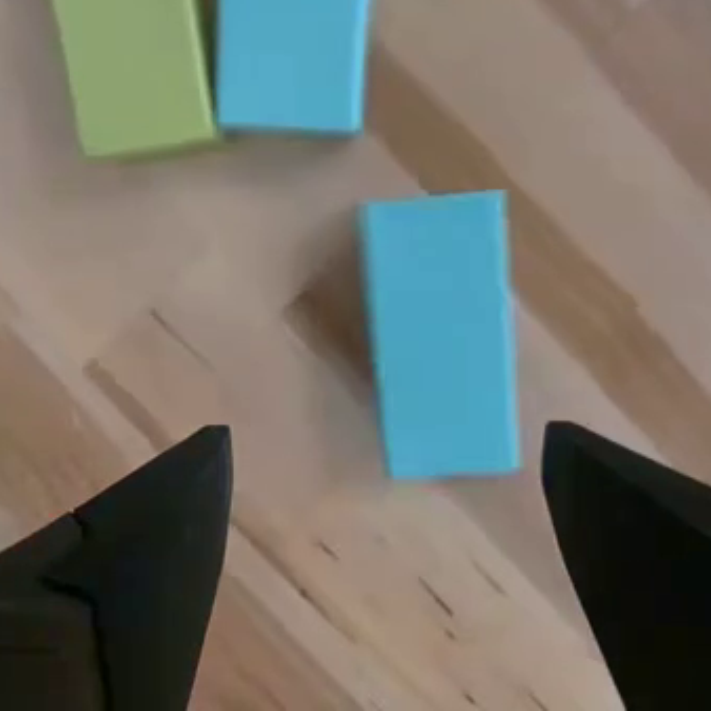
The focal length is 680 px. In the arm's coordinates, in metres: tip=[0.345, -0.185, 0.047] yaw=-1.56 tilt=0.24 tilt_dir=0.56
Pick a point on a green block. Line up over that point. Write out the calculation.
Green block: pixel (133, 49)
Spot straight below the gripper: (403, 391)
Gap right in the image ≈ -0.056 m
Gap up in the image ≈ 0.072 m
Image right, in the arm's axes = (cos(yaw), sin(yaw)) = (cos(-1.56), sin(-1.56)) = (0.011, -1.000)
Image up, in the arm's axes = (-sin(yaw), cos(yaw)) = (1.000, 0.011)
Move = gap right × image right + gap up × image up = -0.056 × (0.011, -1.000) + 0.072 × (1.000, 0.011) = (0.071, 0.057) m
Target = tip + move = (0.345, -0.185) + (0.071, 0.057) = (0.416, -0.128) m
Length of the move = √(0.071² + 0.057²) = 0.091 m
Lined up before moving (within 0.02 m)? 0.091 ≥ 0.02, so no
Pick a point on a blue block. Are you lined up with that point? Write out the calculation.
Blue block: pixel (440, 333)
Spot straight below the gripper: (403, 391)
Gap right in the image ≈ 0.007 m
Gap up in the image ≈ 0.013 m
Image right, in the arm's axes = (cos(yaw), sin(yaw)) = (cos(-1.56), sin(-1.56)) = (0.011, -1.000)
Image up, in the arm's axes = (-sin(yaw), cos(yaw)) = (1.000, 0.011)
Move = gap right × image right + gap up × image up = 0.007 × (0.011, -1.000) + 0.013 × (1.000, 0.011) = (0.013, -0.007) m
Target = tip + move = (0.345, -0.185) + (0.013, -0.007) = (0.358, -0.192) m
Length of the move = √(0.013² + (-0.007)²) = 0.015 m
Lined up (within 0.02 m)? 0.015 < 0.02, so yes
